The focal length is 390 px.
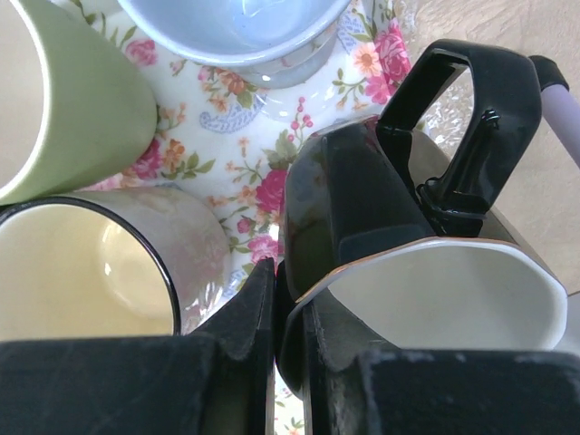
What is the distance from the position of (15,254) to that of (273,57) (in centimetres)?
13.4

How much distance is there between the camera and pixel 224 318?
3.55 inches

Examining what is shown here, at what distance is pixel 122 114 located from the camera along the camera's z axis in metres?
0.172

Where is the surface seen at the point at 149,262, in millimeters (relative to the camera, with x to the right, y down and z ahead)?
(-83, 27, 233)

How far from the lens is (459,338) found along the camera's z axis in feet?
0.450

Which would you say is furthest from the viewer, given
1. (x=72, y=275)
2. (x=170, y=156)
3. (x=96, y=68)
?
(x=170, y=156)

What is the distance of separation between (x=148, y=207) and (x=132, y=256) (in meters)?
0.083

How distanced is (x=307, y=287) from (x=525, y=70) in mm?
72

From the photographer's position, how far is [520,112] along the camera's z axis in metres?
0.085

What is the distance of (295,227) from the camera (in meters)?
0.121

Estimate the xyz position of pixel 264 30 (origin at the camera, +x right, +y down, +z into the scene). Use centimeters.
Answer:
(-1.3, -9.5, 20.2)

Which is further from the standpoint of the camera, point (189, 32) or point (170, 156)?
point (170, 156)

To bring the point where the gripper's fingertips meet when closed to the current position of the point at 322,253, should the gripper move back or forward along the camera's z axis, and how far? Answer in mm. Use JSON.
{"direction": "back", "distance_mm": 44}

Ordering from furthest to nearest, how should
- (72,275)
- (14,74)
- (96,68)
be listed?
(72,275)
(14,74)
(96,68)

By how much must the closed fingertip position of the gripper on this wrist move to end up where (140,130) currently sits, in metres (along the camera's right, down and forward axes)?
(-0.073, -0.071, 0.046)

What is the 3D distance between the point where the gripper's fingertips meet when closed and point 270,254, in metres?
0.081

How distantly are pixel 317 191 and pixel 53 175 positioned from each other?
3.79 inches

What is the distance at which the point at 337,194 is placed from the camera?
116 millimetres

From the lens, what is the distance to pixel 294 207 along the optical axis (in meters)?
0.128

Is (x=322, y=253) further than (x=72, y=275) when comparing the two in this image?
No

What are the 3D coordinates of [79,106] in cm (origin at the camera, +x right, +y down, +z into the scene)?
(-7.3, -3.9, 13.7)

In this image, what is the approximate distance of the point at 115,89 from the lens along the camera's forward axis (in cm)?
16.4

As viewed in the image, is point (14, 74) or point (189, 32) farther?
point (14, 74)

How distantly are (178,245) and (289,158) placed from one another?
8.7cm

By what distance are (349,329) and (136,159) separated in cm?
16.8

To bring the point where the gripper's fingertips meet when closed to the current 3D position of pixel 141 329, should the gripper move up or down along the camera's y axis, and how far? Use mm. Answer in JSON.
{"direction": "down", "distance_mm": 36}

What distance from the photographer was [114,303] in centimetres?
22.7
